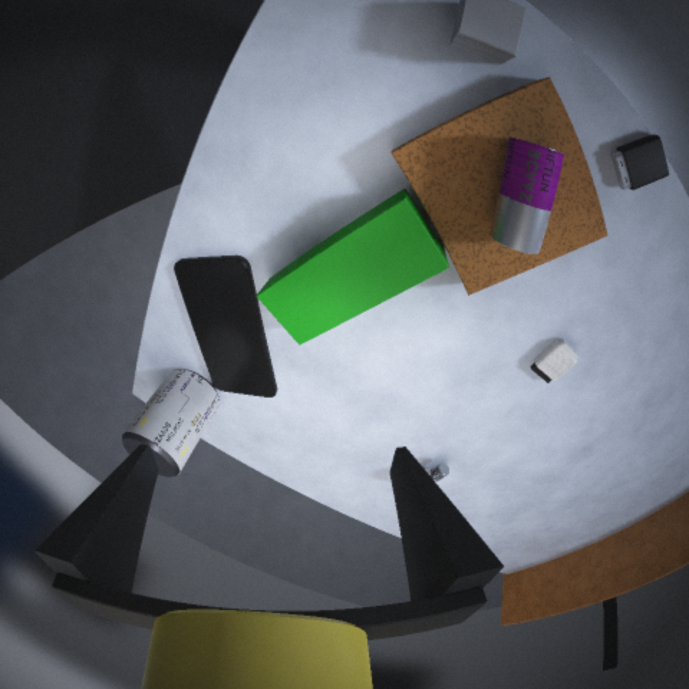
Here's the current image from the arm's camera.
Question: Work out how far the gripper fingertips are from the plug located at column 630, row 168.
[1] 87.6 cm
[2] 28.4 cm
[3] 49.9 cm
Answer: [2] 28.4 cm

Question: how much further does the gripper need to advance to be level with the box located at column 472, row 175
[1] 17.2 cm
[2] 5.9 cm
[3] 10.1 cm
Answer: [3] 10.1 cm

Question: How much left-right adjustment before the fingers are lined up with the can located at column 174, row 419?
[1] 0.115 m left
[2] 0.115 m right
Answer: [1] 0.115 m left

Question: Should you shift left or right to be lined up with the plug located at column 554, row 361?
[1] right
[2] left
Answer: [1] right

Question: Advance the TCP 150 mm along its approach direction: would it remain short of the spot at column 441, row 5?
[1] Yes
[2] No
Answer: [2] No

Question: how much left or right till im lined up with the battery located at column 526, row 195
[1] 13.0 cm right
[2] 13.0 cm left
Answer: [1] 13.0 cm right

